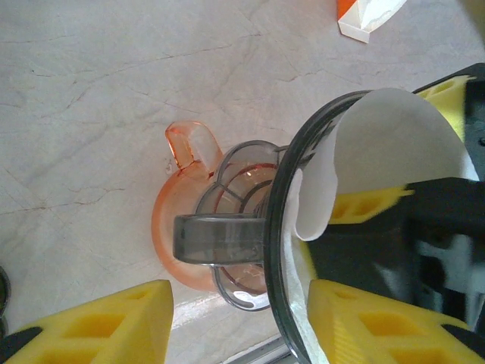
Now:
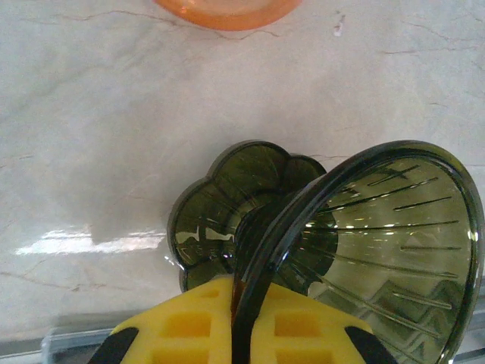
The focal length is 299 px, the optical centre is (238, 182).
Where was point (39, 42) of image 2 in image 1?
out of view
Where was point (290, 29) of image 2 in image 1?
[132, 181]
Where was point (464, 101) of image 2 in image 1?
hidden
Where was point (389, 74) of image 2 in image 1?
hidden
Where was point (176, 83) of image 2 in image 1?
[55, 245]
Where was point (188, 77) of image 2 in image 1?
[63, 239]
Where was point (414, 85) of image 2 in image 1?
hidden
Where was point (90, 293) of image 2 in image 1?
out of view
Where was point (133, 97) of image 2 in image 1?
[23, 267]
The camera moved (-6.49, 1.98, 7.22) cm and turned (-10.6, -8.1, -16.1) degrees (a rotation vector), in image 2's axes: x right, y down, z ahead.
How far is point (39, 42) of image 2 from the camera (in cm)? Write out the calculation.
Same point in image 1: out of view, so can't triangulate
Estimated depth ≈ 11.8 cm
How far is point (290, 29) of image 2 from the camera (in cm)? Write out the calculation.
Same point in image 1: (132, 181)
Lens distortion: small
With the camera's turn undone = (132, 181) rotated by (10.6, 8.1, 16.1) degrees = (187, 103)
Disparity in x = 187 − 290 = -103 px
Pixels from centre = 187 − 238 = -51 px
Depth = (focal length × move right − pixels from centre × move ahead) ÷ disparity = (299 × (-6.49) − (-51) × 7.22) ÷ (-103) = (-1940.51 − (-368.22)) ÷ (-103) = -1572.29 ÷ (-103) = 15.3 cm
